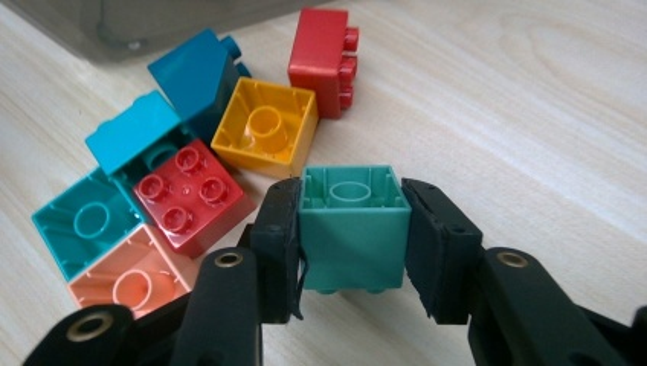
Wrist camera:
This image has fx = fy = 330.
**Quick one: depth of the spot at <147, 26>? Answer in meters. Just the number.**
0.147

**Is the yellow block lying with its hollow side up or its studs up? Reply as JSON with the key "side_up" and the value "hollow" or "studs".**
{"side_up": "hollow"}

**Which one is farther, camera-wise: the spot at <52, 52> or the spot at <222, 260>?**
spot at <52, 52>

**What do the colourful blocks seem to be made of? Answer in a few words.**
Hard, shiny plastic

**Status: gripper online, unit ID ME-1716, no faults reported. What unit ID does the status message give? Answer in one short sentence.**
The unit ID is ME-1716.

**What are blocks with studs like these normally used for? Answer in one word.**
Building

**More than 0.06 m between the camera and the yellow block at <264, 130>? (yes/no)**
yes

